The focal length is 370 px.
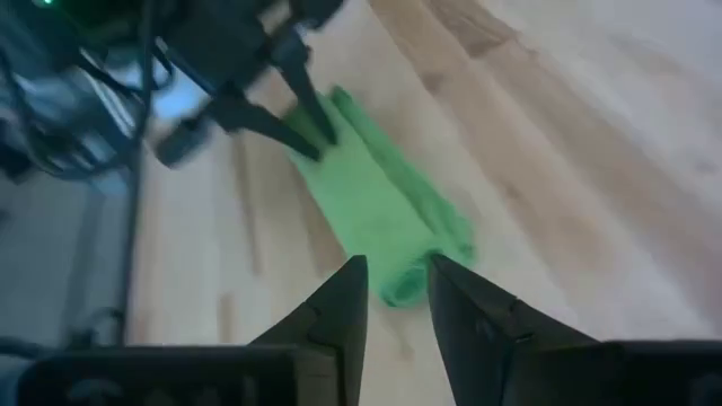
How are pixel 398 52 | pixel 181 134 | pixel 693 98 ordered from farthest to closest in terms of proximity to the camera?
1. pixel 398 52
2. pixel 181 134
3. pixel 693 98

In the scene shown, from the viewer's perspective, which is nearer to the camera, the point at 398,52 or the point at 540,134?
the point at 540,134

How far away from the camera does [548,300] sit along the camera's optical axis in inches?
7.49

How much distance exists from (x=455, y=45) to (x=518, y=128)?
109mm

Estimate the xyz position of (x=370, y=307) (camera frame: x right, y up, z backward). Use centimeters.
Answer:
(0.5, -6.5, -23.1)

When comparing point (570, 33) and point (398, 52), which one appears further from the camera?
point (398, 52)

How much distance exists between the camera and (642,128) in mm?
211

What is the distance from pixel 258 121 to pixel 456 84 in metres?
0.15

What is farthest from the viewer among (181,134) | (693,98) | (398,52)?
(398,52)

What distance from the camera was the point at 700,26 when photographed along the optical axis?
0.736 ft

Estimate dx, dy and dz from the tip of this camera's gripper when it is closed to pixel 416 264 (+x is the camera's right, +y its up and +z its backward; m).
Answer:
(0.021, -0.016, -0.103)

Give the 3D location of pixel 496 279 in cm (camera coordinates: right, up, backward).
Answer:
(7.6, -4.2, -20.7)

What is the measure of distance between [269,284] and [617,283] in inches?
8.65

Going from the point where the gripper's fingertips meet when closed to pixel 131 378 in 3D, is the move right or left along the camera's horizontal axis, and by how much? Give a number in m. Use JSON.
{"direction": "left", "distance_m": 0.033}

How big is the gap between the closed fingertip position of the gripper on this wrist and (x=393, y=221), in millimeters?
122

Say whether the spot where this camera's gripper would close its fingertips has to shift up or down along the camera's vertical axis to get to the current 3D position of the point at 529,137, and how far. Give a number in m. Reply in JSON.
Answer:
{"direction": "up", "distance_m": 0.063}

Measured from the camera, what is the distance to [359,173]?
26.4 cm

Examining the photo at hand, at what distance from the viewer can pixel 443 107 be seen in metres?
0.28

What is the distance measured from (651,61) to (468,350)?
0.821ft

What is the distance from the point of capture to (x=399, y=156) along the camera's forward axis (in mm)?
271

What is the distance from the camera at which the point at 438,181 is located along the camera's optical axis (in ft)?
0.83

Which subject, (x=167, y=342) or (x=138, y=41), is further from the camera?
(x=167, y=342)

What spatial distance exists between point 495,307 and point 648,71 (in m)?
0.24

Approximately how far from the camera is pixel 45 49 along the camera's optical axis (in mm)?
196

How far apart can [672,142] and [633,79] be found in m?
0.05

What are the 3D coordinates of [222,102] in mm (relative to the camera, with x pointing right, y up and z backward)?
(-95, 70, -249)

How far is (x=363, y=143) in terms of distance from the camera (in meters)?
0.27
